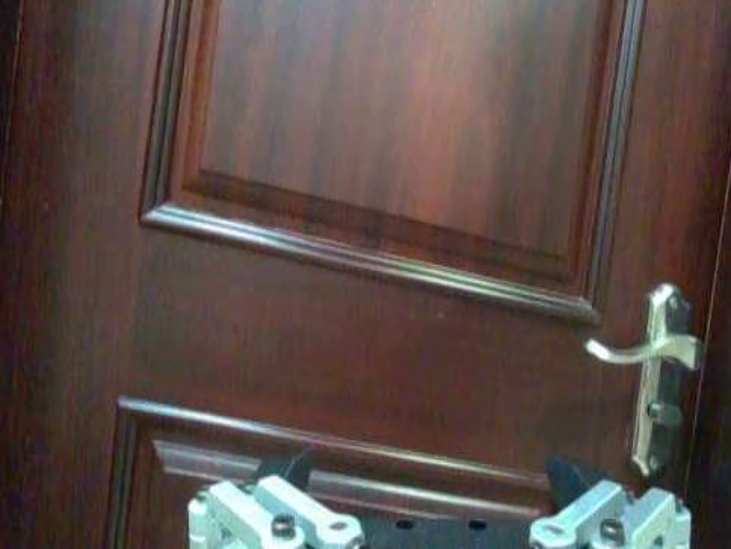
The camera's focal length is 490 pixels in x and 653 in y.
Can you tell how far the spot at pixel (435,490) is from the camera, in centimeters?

Approximately 49.0cm.

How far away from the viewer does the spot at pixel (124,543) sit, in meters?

Approximately 0.474m.

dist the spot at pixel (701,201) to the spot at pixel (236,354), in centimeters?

Approximately 48.2cm.

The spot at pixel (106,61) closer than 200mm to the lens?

No.

